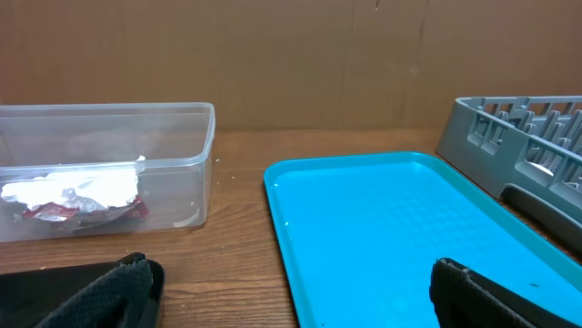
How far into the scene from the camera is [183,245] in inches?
12.96

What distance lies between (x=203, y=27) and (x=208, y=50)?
0.125 feet

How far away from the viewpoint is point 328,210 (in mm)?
389

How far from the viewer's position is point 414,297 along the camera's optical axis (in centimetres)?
27.9

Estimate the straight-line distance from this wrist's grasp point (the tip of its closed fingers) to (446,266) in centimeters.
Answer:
4.8

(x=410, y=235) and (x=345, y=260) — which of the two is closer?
(x=345, y=260)

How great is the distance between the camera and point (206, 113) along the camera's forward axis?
1.411ft

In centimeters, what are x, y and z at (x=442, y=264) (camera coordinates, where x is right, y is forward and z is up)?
(4.6, 9.0, -3.1)

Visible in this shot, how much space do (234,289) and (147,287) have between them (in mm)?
205

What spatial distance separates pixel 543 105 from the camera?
1.876ft

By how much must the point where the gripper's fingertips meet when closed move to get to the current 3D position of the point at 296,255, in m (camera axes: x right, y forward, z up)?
(0.005, 0.224, -0.064)

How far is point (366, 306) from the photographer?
0.882ft

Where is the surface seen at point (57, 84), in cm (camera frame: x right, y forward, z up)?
(-43.4, 54.0, 14.9)

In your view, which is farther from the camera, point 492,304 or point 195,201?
point 195,201

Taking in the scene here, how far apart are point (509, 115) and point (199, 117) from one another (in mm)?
551

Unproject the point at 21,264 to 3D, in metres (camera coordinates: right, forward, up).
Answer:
(-0.276, 0.298, -0.101)

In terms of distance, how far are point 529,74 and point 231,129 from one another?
657 millimetres

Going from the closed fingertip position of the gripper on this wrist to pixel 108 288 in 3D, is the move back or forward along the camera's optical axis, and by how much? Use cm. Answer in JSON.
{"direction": "back", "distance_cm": 2.1}

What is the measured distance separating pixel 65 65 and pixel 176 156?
28.2 cm

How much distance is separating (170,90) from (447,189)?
0.517 metres

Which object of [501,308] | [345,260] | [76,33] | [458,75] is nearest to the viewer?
[501,308]

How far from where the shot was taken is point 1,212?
0.305m

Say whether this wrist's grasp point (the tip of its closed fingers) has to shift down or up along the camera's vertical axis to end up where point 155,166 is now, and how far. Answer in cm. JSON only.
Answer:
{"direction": "up", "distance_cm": 3.3}

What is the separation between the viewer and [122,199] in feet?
1.047

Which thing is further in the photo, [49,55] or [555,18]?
[555,18]

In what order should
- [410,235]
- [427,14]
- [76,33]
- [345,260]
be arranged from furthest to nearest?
[427,14] → [76,33] → [410,235] → [345,260]

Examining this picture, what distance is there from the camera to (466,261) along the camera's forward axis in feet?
1.057
